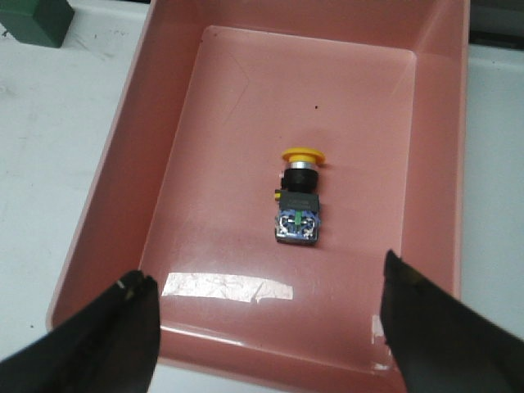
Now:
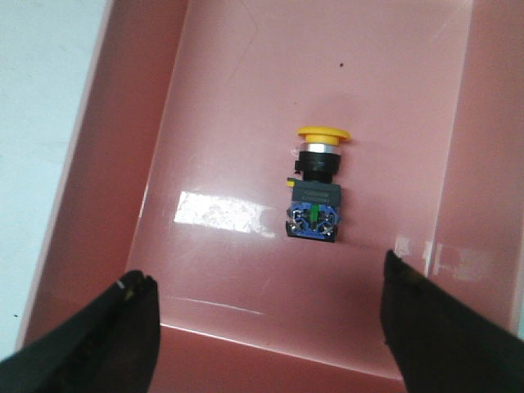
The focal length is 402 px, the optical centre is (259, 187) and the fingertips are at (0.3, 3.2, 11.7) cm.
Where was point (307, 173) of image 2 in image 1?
[291, 186]
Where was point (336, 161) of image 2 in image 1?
[315, 176]
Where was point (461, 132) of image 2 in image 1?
[415, 157]
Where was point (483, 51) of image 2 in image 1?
[427, 96]
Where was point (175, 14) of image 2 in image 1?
[184, 72]
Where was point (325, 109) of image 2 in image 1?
[305, 141]
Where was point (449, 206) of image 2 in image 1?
[411, 217]
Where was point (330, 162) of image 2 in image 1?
[309, 176]
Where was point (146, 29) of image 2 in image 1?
[162, 80]
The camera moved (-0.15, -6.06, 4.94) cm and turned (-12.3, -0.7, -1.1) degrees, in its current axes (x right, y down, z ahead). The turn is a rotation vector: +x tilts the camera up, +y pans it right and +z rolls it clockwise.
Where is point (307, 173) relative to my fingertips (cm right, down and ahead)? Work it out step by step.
In image 1: (291, 186)
Lens distortion: small
Without the rotation = (291, 186) rotated by (12.3, 0.7, 1.1) degrees = (298, 99)
Shift in y = 99 − 173 = -74 px
Pixels from centre = 99 − 187 = -88 px
Depth = (focal length × move down − pixels from centre × move ahead) / shift = (402 × (-6.06) − (-88) × 4.94) / (-74) = (-2436.12 − (-434.72)) / (-74) = -2001.4 / (-74) = 27.0 cm
Right of the camera = (x − centre x) × depth / focal length = (307 − 259) × 27.0 / 402 = 3.2 cm
Down from the camera = (y − centre y) × depth / focal length = (173 − 187) × 27.0 / 402 = -0.9 cm
Offset = (right, down, depth) − fingertips = (3.2, -0.9, 27.0) − (0.3, 3.2, 11.7) = (2.9, -4.1, 15.3) cm
Between the fingers? no
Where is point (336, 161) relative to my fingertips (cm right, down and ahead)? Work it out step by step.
In image 1: (315, 176)
Lens distortion: small
Without the rotation = (315, 176) rotated by (12.3, 0.7, 1.1) degrees = (323, 89)
Shift in y = 89 − 161 = -72 px
Pixels from centre = 89 − 187 = -98 px
Depth = (focal length × move down − pixels from centre × move ahead) / shift = (402 × (-6.06) − (-98) × 4.94) / (-72) = (-2436.12 − (-484.12)) / (-72) = -1952 / (-72) = 27.1 cm
Right of the camera = (x − centre x) × depth / focal length = (336 − 259) × 27.1 / 402 = 5.2 cm
Down from the camera = (y − centre y) × depth / focal length = (161 − 187) × 27.1 / 402 = -1.8 cm
Offset = (right, down, depth) − fingertips = (5.2, -1.8, 27.1) − (0.3, 3.2, 11.7) = (4.9, -5.0, 15.4) cm
Between the fingers? no
